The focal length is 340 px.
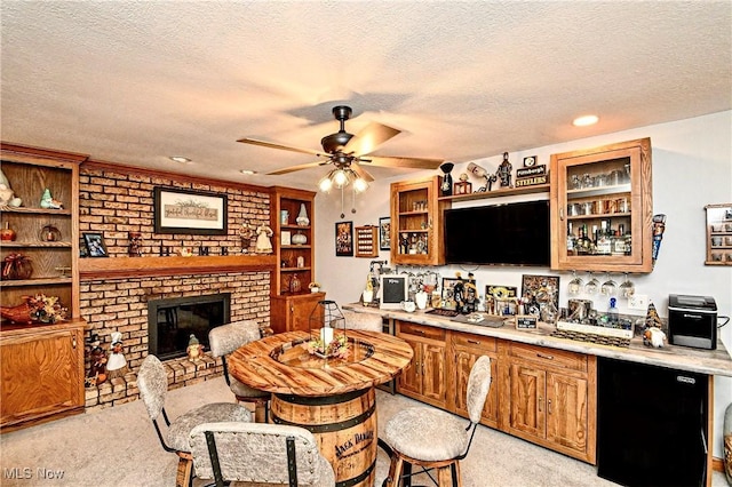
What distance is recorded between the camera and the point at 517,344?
9.11 feet

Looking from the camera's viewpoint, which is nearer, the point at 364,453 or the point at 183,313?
the point at 364,453

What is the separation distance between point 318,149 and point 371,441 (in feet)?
7.88

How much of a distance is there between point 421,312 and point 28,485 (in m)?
3.27

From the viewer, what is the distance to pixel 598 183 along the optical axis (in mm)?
2762

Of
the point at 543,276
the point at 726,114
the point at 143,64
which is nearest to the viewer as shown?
the point at 143,64

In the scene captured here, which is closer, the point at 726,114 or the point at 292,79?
the point at 292,79

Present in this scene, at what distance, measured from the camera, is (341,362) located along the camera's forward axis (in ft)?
7.15

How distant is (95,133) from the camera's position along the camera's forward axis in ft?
8.98

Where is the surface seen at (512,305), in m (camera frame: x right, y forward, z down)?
(1.46, 3.37, 0.62)

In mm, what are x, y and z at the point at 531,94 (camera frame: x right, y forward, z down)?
(998, 2057, -901)

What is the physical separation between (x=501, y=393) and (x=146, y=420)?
3.26m

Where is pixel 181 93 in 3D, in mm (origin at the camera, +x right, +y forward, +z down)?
(-1095, 2020, -892)

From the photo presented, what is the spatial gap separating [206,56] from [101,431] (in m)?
3.30

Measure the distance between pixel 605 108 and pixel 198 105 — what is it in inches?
106

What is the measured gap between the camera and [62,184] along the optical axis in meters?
3.60

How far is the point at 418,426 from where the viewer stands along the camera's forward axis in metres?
1.97

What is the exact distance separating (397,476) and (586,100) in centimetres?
254

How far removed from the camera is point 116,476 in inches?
93.9

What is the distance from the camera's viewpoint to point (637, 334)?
260 cm

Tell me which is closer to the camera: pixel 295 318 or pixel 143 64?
pixel 143 64

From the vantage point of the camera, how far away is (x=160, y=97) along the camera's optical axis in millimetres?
2084

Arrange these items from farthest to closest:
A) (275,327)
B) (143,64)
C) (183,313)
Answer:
1. (275,327)
2. (183,313)
3. (143,64)
